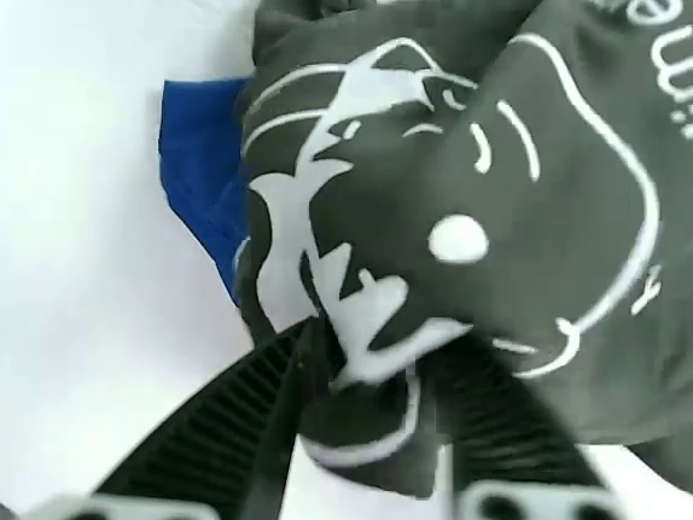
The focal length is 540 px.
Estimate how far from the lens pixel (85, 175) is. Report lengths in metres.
Roughly 0.284 m.

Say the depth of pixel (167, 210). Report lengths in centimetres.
Pixel (167, 210) sits about 27.9 cm away.

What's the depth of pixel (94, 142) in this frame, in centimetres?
Its depth is about 28.3 cm.

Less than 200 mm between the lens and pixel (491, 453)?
yep

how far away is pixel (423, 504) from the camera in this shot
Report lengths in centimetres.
Roughly 26.6 cm.

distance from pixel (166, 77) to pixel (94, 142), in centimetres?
About 5.0 cm.

